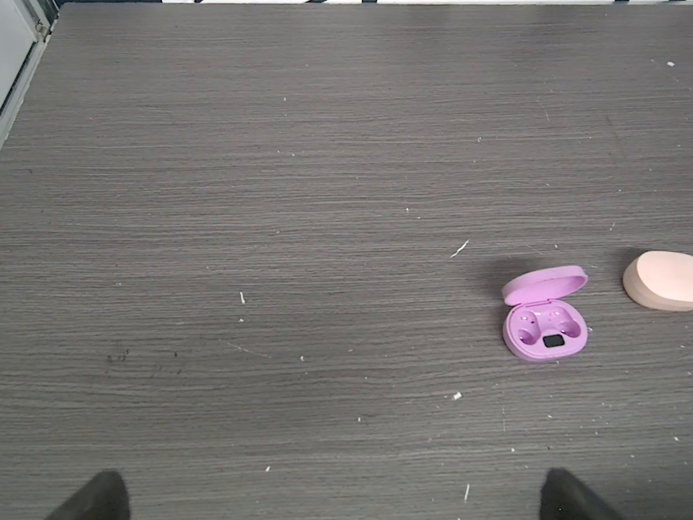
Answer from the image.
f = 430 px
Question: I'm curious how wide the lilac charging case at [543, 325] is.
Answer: I'd estimate 53 mm.

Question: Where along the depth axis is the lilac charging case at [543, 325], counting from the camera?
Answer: Its depth is about 319 mm.

